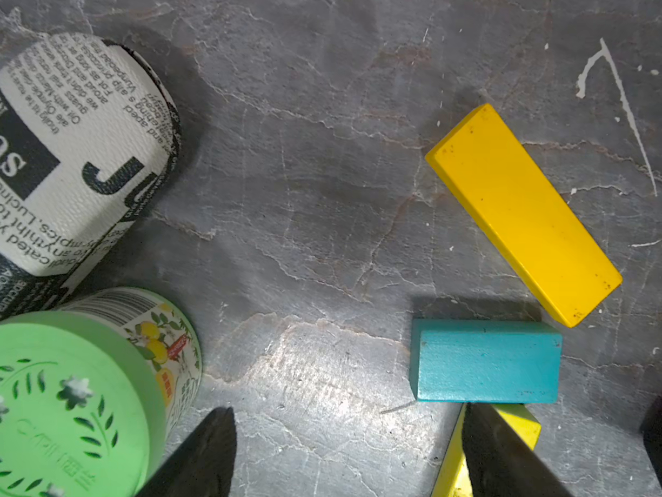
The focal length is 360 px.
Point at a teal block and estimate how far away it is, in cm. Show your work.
Position in the image: (494, 362)
Opposite edges: (411, 359), (559, 363)
Size in pixels = sqrt((559 - 411)**2 + (363 - 359)**2) = 148 px
Actual size ~ 6.3 cm
Distance = focal length * actual size / size in pixels = 360 * 6.3 / 148 = 15.3 cm
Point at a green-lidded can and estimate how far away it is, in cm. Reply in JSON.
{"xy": [47, 409], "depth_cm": 10.6}
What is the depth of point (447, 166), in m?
0.146
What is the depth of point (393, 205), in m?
0.159
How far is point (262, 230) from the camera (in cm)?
15.7
